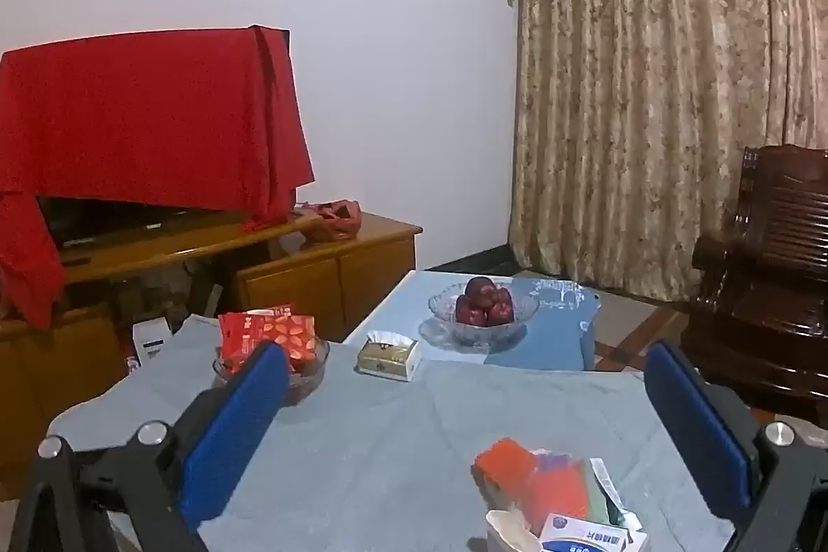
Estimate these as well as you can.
- Is the tissue box at [388, 354]'s width under 0.9 ft? Return a boolean.
- True
- Distance between the dark wooden armchair at [785, 297] and the wooden sideboard at [303, 275] please
No need to be exact.
- 7 ft.
- the wooden sideboard at [303, 275] vs the tissue box at [388, 354], which is further away
- The wooden sideboard.
- What's the range from the camera to the dark wooden armchair at [785, 297]? No need to be exact.
- 5 ft.
